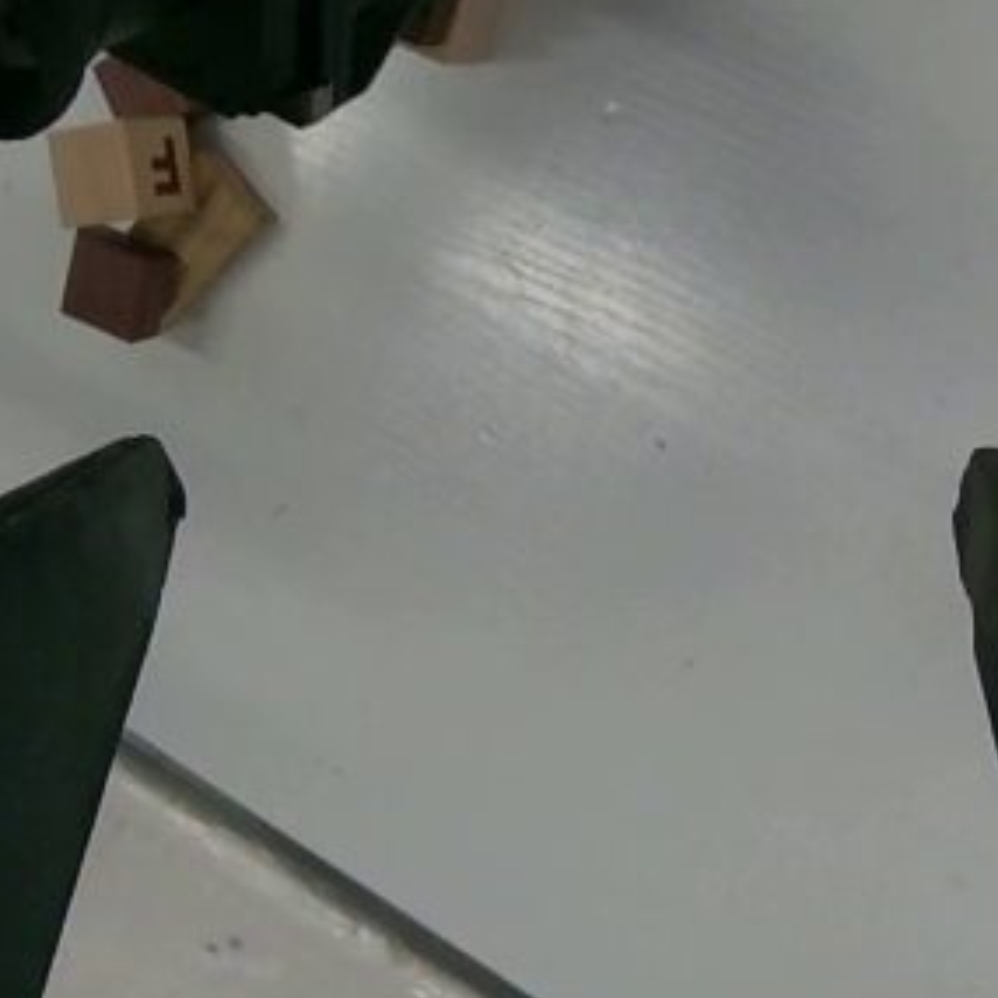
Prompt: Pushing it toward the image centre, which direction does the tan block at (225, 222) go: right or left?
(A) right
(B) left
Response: (A) right

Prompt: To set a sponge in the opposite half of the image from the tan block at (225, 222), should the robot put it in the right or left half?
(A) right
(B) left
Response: (A) right

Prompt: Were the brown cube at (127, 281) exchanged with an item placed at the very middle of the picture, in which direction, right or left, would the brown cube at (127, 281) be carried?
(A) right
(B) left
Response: (A) right

